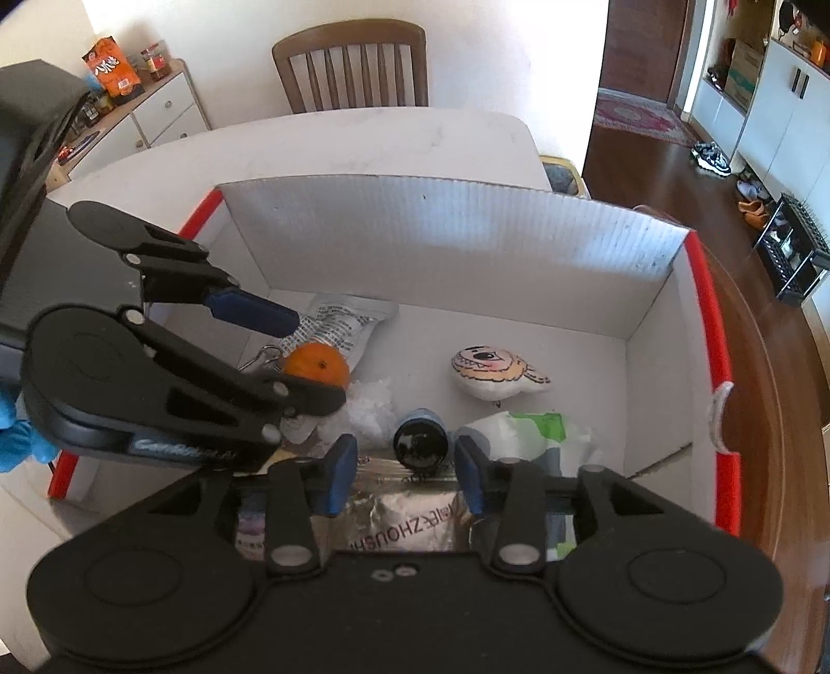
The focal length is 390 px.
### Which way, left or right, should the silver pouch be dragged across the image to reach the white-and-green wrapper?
Right

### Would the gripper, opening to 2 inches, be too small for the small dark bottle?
No

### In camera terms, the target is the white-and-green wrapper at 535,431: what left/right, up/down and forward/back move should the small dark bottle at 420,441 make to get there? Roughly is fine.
2 inches right, 0 inches up, 0 inches forward

